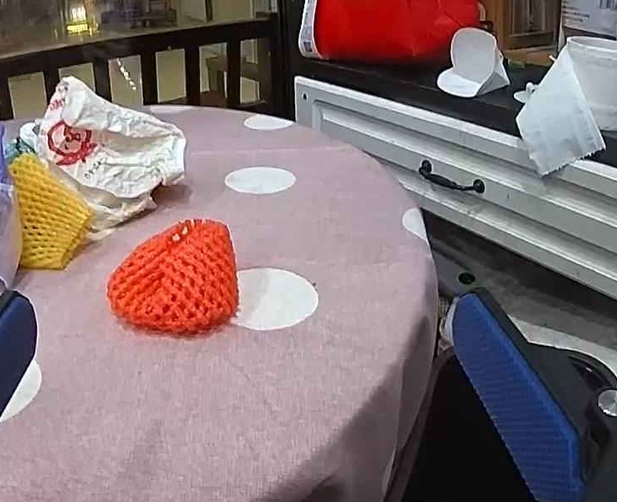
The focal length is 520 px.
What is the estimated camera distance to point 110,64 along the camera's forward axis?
1.26m

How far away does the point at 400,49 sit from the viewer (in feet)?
2.42

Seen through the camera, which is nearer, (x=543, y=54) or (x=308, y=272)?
(x=308, y=272)

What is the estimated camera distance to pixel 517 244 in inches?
24.77

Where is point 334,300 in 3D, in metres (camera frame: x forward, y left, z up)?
(0.334, -0.017, -0.033)

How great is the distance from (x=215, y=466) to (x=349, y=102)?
0.69 metres

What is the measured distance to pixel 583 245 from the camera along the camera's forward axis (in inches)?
21.83

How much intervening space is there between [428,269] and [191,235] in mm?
167

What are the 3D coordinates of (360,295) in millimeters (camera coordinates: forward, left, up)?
(339, -34, -30)

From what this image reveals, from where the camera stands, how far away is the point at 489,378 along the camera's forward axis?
105mm

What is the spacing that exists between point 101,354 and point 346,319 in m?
0.15

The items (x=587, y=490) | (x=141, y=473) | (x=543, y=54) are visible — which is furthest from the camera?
(x=543, y=54)

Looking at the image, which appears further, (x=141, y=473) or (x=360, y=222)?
(x=360, y=222)

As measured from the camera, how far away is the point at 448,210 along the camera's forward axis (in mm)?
714

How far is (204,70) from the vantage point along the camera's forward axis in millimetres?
1457

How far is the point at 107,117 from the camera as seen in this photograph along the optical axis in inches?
16.18

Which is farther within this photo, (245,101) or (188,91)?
(245,101)

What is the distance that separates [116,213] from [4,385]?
0.34m

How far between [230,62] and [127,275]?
1.30 m

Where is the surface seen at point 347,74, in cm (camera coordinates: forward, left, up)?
(82.3, -6.9, 29.1)

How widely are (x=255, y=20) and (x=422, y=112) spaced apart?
0.93 meters

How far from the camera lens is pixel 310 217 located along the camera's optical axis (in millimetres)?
437

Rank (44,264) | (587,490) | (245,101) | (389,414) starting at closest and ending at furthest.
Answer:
(587,490) → (389,414) → (44,264) → (245,101)
